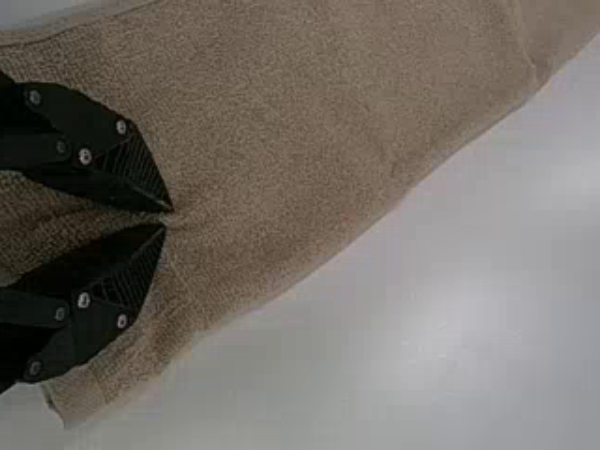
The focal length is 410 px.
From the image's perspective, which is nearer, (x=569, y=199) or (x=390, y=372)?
(x=390, y=372)

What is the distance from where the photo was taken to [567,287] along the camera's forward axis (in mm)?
357

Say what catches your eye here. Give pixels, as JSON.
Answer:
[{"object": "towel", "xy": [314, 139]}]

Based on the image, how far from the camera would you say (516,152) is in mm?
352

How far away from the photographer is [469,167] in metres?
0.322

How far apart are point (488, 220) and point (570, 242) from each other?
0.363 feet

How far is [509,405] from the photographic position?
304 mm

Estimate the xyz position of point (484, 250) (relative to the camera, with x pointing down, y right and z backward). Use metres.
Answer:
(0.019, 0.142, -0.314)

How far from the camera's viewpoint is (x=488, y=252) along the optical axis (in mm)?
316

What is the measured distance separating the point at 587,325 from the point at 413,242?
0.685 ft

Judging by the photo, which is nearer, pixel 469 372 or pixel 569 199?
pixel 469 372

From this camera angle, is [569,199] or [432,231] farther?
[569,199]

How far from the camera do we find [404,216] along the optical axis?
0.285 m

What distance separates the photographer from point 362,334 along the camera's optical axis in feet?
0.832

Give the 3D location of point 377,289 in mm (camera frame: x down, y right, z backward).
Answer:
(42, 51, -266)

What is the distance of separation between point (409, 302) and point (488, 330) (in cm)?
7.8

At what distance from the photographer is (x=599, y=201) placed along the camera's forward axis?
1.319ft

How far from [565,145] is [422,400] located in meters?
0.284
